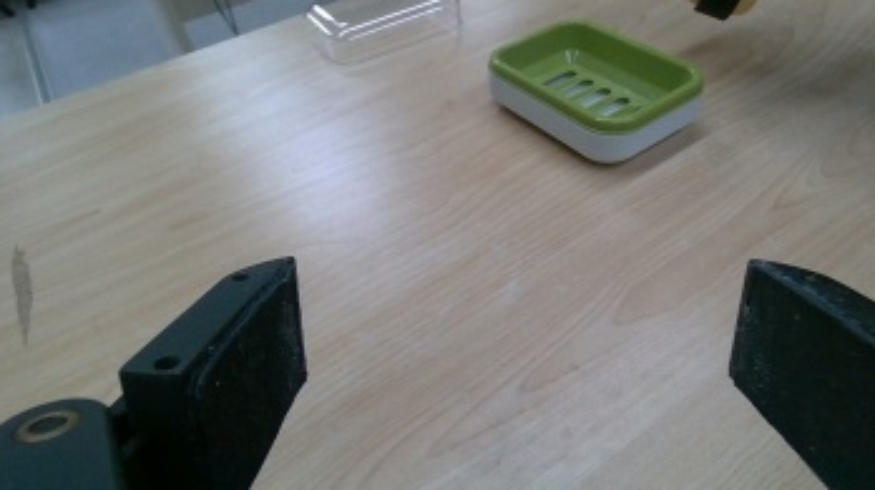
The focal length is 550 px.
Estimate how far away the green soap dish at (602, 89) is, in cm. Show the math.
Real size ≈ 14.2 cm
Opposite edges: (498, 48), (680, 129)
Size in the image = √((680 − 498)² + (129 − 48)²) = 199 px
Depth = focal length × real size / size in the image = 550 × 14.2 / 199 = 39.2 cm
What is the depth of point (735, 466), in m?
0.221
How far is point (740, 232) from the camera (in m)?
0.306
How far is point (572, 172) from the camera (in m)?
0.355
